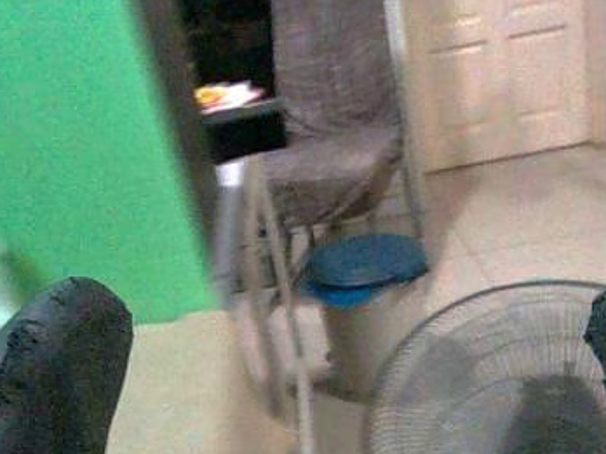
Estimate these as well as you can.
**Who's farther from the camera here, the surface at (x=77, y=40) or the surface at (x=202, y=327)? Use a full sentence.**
Seen from the camera, of the surface at (x=77, y=40) and the surface at (x=202, y=327) the further one is the surface at (x=202, y=327).

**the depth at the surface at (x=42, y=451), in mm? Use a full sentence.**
The range from the camera to the surface at (x=42, y=451) is 70 mm.

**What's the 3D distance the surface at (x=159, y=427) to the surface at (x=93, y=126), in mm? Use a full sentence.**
Taking depth into account, the surface at (x=159, y=427) and the surface at (x=93, y=126) are 178 mm apart.

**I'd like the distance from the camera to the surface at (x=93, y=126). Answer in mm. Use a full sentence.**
The surface at (x=93, y=126) has a depth from the camera of 418 mm.

